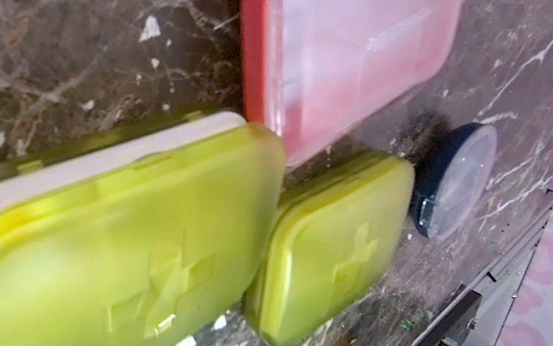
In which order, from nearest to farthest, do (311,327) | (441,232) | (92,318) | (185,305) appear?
1. (92,318)
2. (185,305)
3. (311,327)
4. (441,232)

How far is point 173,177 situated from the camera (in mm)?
111

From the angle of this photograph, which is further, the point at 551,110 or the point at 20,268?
the point at 551,110

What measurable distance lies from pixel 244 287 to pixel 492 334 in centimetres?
72.7

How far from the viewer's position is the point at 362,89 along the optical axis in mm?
164

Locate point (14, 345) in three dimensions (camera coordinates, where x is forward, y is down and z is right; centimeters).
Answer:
(9.0, 3.9, -6.2)

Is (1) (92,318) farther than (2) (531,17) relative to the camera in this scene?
No

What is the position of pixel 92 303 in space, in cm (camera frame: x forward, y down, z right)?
(10.4, 3.3, -4.8)

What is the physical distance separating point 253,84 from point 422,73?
0.088 metres

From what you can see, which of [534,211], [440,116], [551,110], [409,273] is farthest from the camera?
[534,211]

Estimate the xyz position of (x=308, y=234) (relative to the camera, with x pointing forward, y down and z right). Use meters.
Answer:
(0.187, 0.023, 0.010)

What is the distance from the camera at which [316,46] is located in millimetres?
137

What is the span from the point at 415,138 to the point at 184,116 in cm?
18.7

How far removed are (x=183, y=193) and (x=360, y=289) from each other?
151 mm

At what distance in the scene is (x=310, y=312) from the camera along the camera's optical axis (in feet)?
0.692

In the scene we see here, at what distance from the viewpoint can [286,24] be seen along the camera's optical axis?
12.5cm

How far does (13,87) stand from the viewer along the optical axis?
0.089 m

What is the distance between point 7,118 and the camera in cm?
9.0

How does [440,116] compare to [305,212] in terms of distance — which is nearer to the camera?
[305,212]

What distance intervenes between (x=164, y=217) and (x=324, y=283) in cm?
11.2

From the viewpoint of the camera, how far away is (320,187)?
0.205 m

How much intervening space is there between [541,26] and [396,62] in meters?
0.252

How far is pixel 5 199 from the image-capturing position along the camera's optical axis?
0.080 metres
